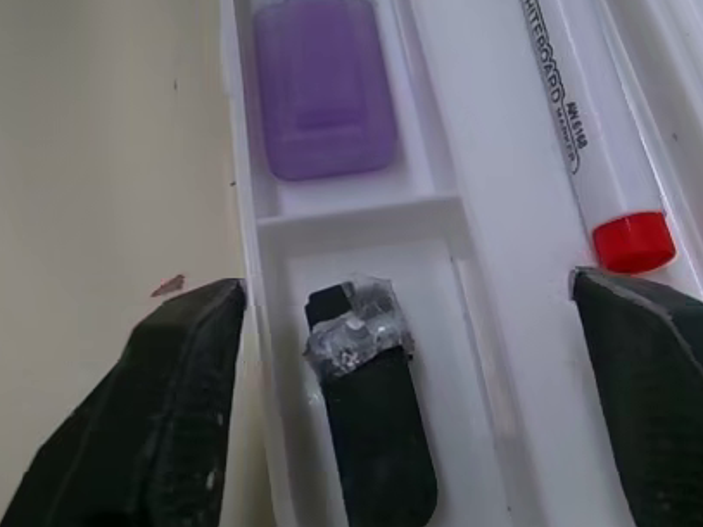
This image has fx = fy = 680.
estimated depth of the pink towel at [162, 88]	Not in the image.
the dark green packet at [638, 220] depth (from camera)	No dark green packet in this image.
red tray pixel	Not in the image.
the surface at [282, 422] depth estimate	12.1 centimeters.
red marker pixel	[565, 50]
